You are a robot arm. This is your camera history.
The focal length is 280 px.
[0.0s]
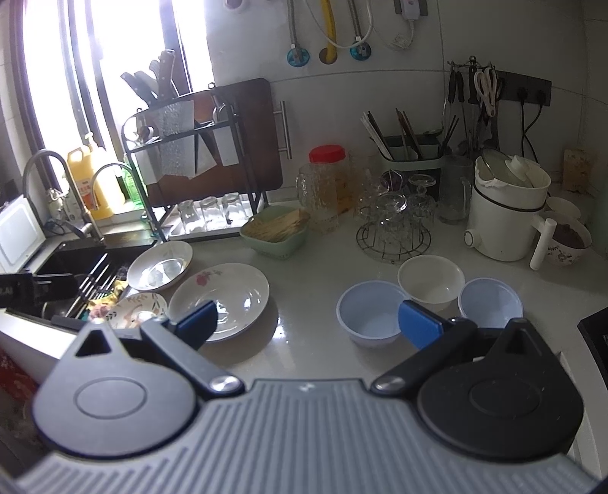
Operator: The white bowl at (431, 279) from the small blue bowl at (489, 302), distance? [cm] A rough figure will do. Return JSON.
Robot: {"result_cm": 12}
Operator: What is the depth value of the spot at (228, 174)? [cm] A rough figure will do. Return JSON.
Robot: {"result_cm": 71}
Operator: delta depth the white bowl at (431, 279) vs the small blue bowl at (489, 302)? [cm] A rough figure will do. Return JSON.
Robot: {"result_cm": 8}
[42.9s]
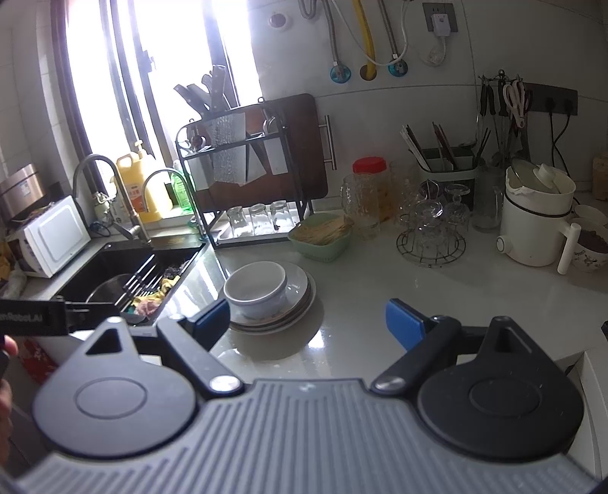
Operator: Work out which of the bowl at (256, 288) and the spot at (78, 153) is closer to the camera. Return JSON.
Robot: {"result": "bowl at (256, 288)"}
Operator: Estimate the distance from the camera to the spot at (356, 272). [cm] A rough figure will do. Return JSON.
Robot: {"result_cm": 60}
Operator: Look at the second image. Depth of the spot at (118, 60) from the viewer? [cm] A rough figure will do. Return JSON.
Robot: {"result_cm": 83}
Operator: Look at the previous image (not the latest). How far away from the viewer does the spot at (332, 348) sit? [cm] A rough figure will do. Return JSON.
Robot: {"result_cm": 41}
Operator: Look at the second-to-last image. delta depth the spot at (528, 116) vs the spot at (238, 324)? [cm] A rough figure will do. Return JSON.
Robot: {"result_cm": 15}
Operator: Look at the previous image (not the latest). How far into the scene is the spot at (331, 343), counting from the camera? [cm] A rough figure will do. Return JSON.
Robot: {"result_cm": 42}
